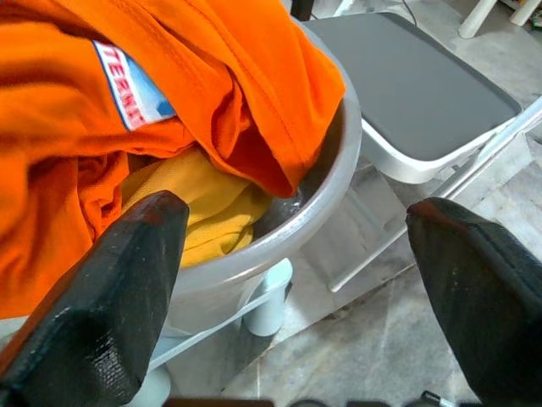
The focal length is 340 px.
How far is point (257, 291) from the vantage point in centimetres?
49.6

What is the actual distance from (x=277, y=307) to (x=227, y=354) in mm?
166

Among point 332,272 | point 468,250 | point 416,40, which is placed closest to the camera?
point 468,250

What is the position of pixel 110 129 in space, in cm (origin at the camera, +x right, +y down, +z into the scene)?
(-7.4, -3.3, 15.8)

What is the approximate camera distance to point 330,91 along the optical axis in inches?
9.02

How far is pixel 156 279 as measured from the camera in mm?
79

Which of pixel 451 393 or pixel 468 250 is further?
pixel 451 393

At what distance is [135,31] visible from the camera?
151 mm

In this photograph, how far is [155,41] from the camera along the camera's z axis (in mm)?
157

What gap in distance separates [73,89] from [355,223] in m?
0.88

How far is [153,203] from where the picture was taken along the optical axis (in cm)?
8.9

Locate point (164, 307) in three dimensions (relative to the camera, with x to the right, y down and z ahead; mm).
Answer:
(-27, 27, 87)

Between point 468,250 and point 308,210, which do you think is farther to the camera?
point 308,210

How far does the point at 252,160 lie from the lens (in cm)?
22.2

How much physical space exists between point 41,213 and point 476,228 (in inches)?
6.10

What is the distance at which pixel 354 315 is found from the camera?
822mm

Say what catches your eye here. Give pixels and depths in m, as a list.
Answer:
- yellow garment (212, 204): 0.214 m

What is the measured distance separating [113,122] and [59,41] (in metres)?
0.04
